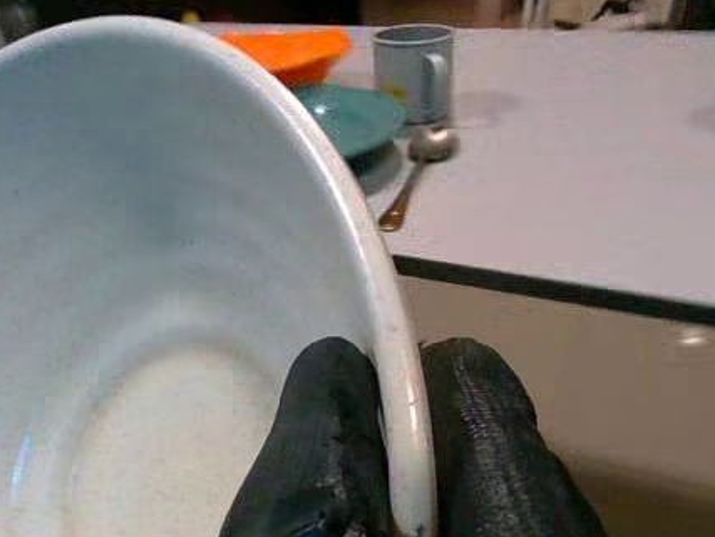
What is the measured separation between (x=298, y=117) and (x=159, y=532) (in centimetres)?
8.7

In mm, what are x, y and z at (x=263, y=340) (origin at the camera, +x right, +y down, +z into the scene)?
(-17, 13, 124)

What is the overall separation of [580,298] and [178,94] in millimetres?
327

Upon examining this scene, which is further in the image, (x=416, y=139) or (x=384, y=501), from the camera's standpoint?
(x=416, y=139)

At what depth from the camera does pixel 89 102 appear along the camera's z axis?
12.6cm

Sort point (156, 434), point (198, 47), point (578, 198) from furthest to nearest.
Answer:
point (578, 198)
point (156, 434)
point (198, 47)

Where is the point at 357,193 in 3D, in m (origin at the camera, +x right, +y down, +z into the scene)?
(0.000, -0.009, 0.083)

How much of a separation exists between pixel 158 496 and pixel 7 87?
85 mm

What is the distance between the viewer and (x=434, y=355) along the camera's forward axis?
0.264ft

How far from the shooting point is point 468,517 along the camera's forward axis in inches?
2.43

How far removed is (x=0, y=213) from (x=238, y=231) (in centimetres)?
6.0

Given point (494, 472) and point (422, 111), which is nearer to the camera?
point (494, 472)

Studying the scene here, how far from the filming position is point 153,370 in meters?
0.140

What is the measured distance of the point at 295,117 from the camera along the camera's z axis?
88 millimetres

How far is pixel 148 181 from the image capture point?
0.130 m

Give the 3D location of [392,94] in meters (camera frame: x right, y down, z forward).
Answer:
(0.031, -0.155, 0.615)

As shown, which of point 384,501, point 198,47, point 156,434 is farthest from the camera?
point 156,434

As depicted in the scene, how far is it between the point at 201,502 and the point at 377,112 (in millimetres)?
482

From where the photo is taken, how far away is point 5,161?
0.139 meters

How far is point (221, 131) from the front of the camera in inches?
4.21

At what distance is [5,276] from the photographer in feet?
0.482

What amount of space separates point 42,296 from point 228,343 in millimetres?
48

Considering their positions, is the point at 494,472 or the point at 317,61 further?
the point at 317,61
